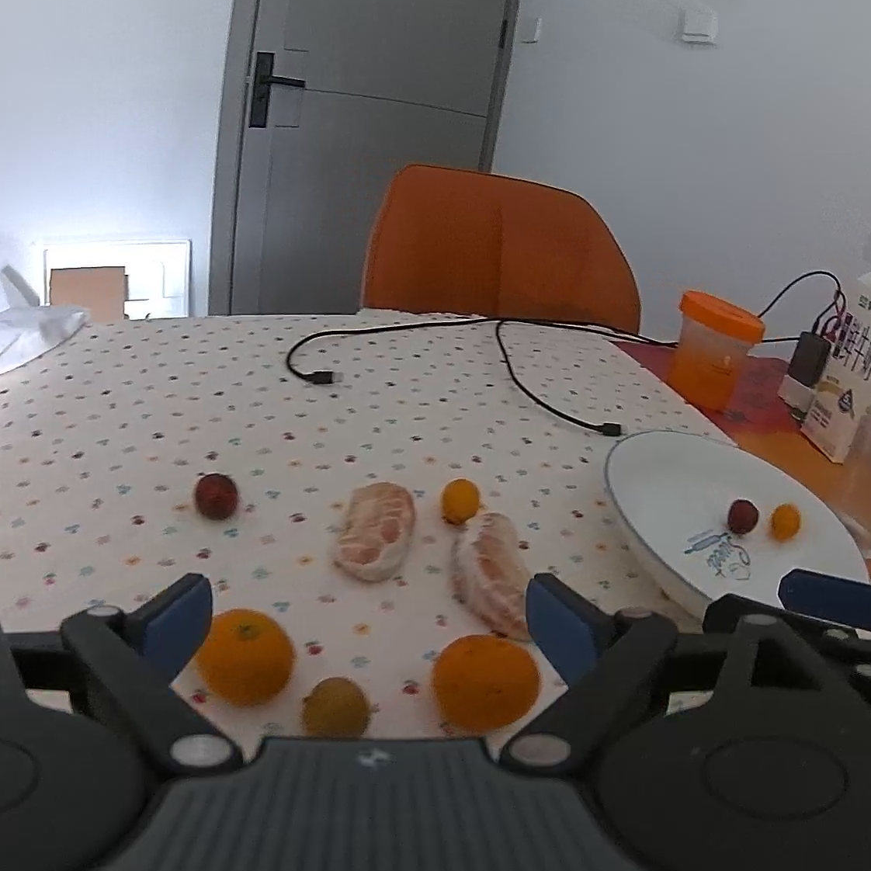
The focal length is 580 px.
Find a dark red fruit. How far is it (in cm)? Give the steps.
Pixel: (216, 496)
Endpoints: (216, 473), (216, 521)
Size in the image = 521 - 473 = 48 px
True size ~ 2.6 cm
Depth = focal length * true size / size in the image = 580 * 2.6 / 48 = 31.4 cm
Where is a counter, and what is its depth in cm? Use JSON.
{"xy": [69, 486], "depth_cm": 30.9}
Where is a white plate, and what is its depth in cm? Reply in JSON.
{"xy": [651, 486], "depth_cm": 36.2}
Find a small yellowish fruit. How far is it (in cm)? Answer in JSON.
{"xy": [334, 707], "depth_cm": 19.7}
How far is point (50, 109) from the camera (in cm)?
125.6
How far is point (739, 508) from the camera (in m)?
0.341
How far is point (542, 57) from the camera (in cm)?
139.1
